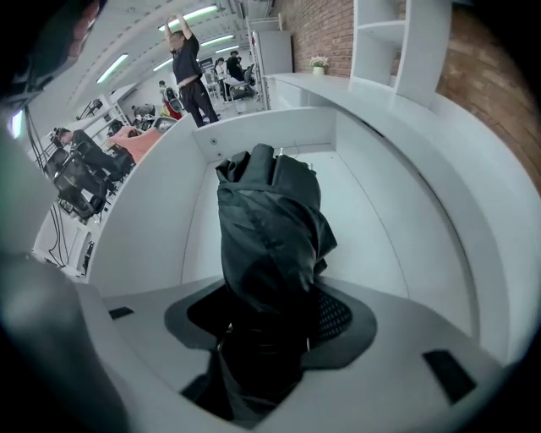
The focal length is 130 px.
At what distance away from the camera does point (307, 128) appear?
20.6 centimetres

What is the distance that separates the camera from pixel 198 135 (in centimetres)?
19.7

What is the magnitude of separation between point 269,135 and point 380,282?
0.913 ft

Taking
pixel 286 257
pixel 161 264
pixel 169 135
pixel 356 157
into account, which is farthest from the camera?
pixel 356 157

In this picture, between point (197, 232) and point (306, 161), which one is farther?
point (306, 161)

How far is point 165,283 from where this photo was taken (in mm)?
114

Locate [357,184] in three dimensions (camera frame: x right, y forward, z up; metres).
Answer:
(0.139, 0.180, 0.043)

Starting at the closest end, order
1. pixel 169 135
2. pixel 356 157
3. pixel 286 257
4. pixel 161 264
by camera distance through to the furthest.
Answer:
pixel 286 257, pixel 161 264, pixel 169 135, pixel 356 157

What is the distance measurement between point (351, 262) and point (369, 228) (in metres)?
0.056

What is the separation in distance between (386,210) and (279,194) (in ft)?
0.538

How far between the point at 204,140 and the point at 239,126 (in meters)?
0.074

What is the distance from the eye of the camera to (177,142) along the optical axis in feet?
0.523

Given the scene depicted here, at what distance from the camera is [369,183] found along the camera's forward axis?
0.521 ft

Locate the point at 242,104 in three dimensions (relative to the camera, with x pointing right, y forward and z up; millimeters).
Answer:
(-631, 2341, 2402)

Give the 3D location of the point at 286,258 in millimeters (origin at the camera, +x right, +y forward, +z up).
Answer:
(8, 63, -24)

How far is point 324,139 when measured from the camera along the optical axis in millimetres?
225

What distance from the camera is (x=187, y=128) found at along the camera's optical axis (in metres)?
0.179

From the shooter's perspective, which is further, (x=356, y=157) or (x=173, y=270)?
(x=356, y=157)

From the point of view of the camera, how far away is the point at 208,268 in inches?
5.74

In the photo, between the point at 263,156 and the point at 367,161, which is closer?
the point at 263,156

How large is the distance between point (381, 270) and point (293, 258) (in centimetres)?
14.3

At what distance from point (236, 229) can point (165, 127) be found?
2.091m

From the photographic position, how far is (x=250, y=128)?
0.200 meters
